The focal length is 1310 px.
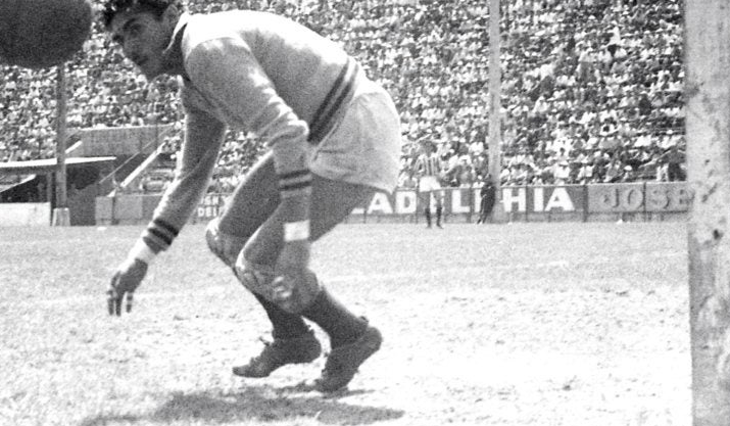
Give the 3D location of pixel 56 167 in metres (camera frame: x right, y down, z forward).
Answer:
(-7.17, -1.07, 30.52)

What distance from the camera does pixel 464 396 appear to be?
169 inches

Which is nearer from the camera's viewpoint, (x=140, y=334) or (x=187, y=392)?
(x=187, y=392)

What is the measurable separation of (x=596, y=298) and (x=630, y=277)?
1.76 meters

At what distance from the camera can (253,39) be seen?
411cm

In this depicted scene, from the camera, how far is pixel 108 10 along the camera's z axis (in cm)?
410

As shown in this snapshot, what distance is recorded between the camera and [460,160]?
27400 millimetres

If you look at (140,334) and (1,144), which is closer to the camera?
(140,334)

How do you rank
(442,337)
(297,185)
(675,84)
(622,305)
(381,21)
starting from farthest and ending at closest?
(381,21) → (675,84) → (622,305) → (442,337) → (297,185)

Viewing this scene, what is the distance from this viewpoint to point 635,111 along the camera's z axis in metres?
25.5

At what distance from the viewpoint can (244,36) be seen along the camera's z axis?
13.4 feet

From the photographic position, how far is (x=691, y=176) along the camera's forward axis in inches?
126

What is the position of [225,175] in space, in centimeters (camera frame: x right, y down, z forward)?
(-317, -86, 2971)

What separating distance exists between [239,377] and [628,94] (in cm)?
2178

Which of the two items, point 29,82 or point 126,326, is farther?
point 29,82

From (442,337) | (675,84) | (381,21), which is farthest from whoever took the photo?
(381,21)

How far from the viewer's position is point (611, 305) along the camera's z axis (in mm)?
7389

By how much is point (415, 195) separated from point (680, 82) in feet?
18.8

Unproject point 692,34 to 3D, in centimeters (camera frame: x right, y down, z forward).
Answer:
(79, -43, 316)

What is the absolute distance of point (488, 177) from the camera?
25170 mm

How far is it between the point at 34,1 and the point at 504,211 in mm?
20327

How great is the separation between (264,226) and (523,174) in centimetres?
2267

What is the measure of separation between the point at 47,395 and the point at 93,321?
262cm
